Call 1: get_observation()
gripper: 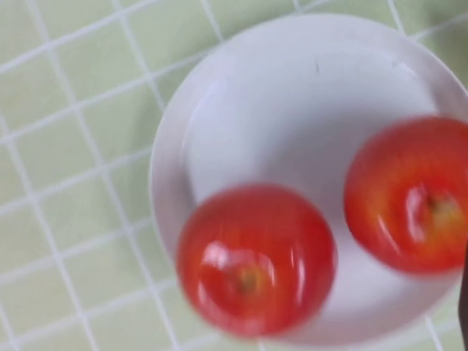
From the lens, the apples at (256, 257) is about 10.6 inches away.
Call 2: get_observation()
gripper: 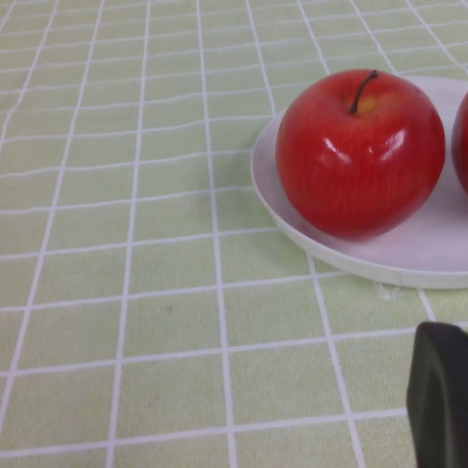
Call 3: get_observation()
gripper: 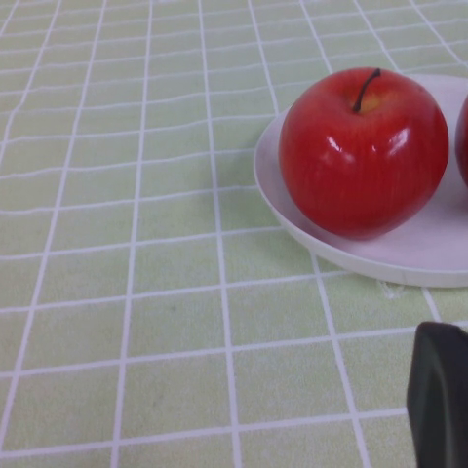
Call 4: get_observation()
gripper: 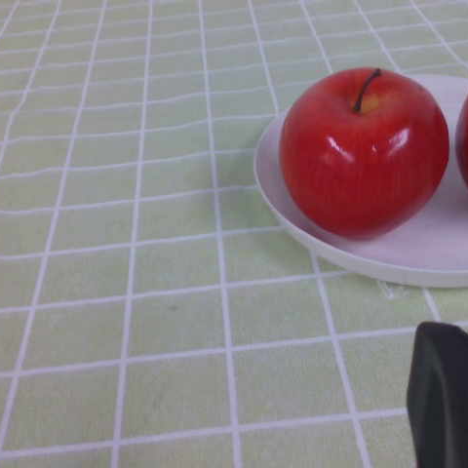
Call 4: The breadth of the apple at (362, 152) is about 3.2 inches.
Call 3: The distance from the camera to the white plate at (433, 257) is 11.7 inches.
